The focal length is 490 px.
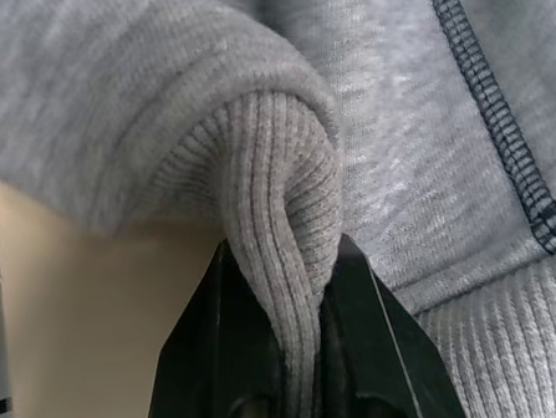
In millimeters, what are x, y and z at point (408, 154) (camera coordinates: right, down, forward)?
(24, -10, 91)

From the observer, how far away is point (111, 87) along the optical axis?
0.208 feet

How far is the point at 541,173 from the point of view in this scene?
89mm

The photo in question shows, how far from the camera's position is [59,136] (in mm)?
67

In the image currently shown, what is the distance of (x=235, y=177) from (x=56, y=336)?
60 mm

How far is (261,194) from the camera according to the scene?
6.0 cm

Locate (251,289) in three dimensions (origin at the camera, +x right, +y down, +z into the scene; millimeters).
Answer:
(-3, 10, 63)

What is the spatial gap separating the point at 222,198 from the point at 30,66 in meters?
0.034

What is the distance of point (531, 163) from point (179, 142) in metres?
0.064

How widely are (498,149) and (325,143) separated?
4.2 centimetres

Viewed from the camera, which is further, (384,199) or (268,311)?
(384,199)

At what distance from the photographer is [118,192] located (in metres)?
0.068

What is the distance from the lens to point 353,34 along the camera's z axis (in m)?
0.087

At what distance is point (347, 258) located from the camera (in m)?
0.071

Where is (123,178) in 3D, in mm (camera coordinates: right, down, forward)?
(-21, -4, 66)

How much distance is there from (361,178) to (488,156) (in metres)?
0.024

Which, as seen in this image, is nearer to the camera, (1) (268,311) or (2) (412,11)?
(1) (268,311)

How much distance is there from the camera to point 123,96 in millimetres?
63

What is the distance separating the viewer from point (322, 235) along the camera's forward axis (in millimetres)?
67

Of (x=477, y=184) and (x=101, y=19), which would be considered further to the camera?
(x=477, y=184)
